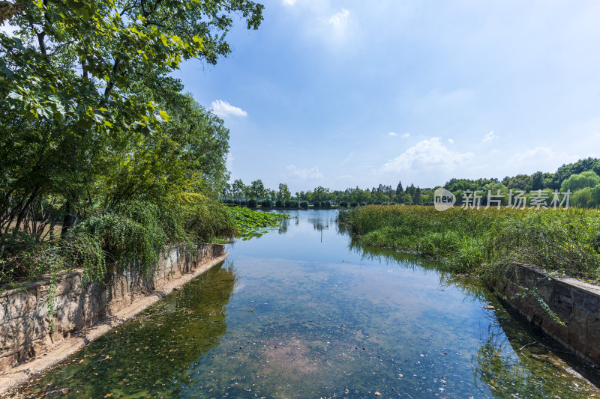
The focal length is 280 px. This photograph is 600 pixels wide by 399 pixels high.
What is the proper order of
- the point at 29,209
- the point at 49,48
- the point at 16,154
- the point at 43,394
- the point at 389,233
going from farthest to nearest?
the point at 389,233 > the point at 49,48 > the point at 29,209 > the point at 16,154 > the point at 43,394

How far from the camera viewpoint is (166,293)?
5453mm

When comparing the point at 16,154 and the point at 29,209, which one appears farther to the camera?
the point at 29,209

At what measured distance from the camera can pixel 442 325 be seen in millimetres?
4543

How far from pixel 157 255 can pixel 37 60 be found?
3.15 meters

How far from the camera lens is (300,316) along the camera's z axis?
4719mm

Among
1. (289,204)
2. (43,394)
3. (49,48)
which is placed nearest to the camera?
(43,394)

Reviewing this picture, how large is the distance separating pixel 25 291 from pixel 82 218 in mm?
1981

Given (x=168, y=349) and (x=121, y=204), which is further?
(x=121, y=204)

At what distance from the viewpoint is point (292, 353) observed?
137 inches

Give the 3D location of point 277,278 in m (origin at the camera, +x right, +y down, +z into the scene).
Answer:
(-0.59, 2.03, 7.12)

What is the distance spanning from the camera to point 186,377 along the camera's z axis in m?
2.89

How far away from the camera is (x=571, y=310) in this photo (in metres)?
3.76

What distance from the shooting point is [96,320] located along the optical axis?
3.89m

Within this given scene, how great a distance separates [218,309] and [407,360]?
3.13m

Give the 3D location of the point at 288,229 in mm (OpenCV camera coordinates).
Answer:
(-822, 2122, 19516)

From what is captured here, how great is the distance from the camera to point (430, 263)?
912 centimetres

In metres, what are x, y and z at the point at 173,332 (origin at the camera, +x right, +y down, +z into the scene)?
(-1.79, 1.88, 3.91)

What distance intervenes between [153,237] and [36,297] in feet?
5.58

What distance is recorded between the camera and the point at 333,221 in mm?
26656

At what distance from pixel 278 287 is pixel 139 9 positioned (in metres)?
6.78

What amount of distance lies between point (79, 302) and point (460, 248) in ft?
31.5

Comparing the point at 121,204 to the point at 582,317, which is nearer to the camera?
the point at 582,317
